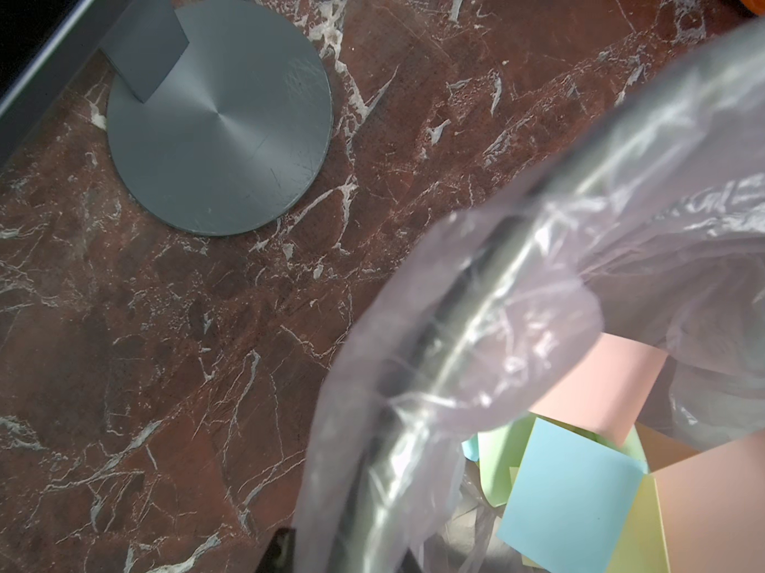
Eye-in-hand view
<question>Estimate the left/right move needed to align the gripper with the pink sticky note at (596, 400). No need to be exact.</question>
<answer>14 centimeters right, more or less.</answer>
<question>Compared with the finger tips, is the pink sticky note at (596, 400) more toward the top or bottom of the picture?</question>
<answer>The pink sticky note at (596, 400) is nearer the top of the picture than the finger tips.</answer>
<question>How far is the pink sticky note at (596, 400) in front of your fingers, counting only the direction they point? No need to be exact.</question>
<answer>That'd be 10 centimeters.</answer>
